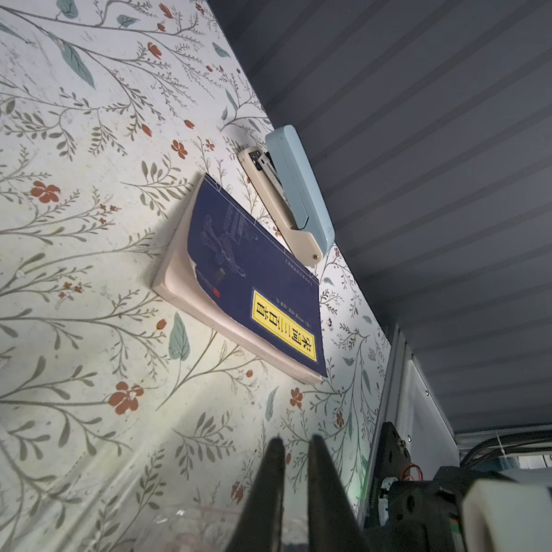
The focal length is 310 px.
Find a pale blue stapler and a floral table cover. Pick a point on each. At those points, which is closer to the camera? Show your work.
Pale blue stapler: pixel (278, 169), depth ≈ 34.9 cm
Floral table cover: pixel (54, 409), depth ≈ 15.8 cm
Comparison: 15.8 < 34.9
Closer to the camera: floral table cover
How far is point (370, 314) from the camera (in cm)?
51.2
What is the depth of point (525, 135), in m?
0.414
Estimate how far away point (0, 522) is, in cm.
13.2
